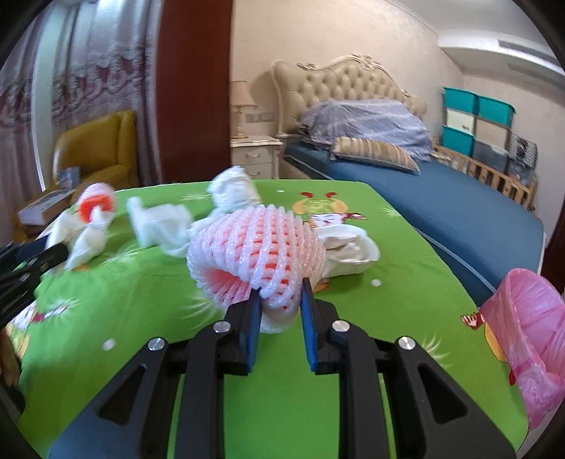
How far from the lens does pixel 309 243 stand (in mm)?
130

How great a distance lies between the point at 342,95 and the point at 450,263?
1.868 metres

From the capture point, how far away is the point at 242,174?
0.324 m

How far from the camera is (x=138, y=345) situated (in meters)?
0.142

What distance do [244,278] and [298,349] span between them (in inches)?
3.57

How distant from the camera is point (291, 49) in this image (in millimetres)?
1508

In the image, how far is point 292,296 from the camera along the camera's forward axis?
0.351ft

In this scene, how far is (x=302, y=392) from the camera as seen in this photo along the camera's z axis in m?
0.125

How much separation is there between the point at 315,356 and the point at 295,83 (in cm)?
203.9

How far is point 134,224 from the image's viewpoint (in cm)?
25.0

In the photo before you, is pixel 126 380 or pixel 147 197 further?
pixel 147 197

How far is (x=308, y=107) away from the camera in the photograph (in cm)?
173.7

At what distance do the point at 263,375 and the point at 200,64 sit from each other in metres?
0.830

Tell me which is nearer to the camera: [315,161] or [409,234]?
[409,234]

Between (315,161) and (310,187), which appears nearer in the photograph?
(310,187)

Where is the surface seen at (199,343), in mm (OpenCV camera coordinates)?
(-28, 38, 65)

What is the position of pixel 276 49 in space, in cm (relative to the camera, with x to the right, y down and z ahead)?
(-4.7, -167.5, 147.8)

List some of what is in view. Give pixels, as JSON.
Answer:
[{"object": "pink foam fruit net", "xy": [258, 251]}, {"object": "pink trash bag", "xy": [530, 339]}]
